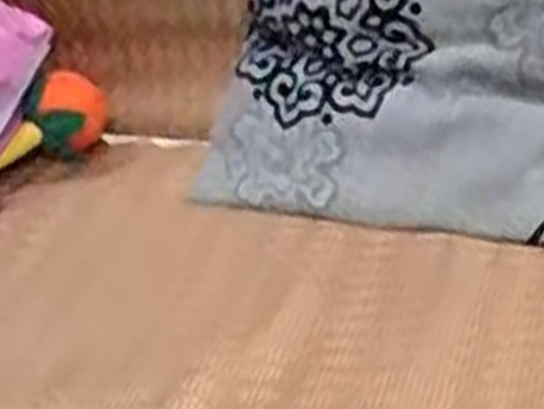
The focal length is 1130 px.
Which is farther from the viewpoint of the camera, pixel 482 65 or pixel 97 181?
pixel 97 181

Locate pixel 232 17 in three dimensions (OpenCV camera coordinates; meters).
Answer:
(-0.035, -0.171, 1.062)

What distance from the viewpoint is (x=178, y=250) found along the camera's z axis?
899 mm

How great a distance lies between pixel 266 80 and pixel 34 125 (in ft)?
0.79

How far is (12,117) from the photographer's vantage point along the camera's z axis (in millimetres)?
1017

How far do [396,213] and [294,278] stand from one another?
4.40 inches

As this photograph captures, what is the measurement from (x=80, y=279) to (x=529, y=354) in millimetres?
354

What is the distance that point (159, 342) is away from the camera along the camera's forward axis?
0.80 m

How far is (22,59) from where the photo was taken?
39.58 inches

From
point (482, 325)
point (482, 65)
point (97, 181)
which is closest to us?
point (482, 325)

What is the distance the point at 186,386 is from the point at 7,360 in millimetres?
144

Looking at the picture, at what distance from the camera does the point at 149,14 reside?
1.11m

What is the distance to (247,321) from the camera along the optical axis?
0.80 metres

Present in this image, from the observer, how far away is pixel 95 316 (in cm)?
84.1

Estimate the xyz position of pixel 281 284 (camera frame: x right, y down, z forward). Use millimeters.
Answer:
(7, 59, 833)

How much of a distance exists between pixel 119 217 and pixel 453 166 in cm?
28.2

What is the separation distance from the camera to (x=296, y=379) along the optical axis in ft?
2.44

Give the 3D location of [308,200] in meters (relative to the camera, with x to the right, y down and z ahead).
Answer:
(0.030, -0.003, 0.927)

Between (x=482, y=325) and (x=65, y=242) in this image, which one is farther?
(x=65, y=242)

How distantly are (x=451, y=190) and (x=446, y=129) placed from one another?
4.8 cm

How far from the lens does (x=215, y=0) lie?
1.06 metres

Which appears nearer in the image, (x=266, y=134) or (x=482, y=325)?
(x=482, y=325)

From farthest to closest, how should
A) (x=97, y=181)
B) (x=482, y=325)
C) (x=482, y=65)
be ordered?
(x=97, y=181)
(x=482, y=65)
(x=482, y=325)
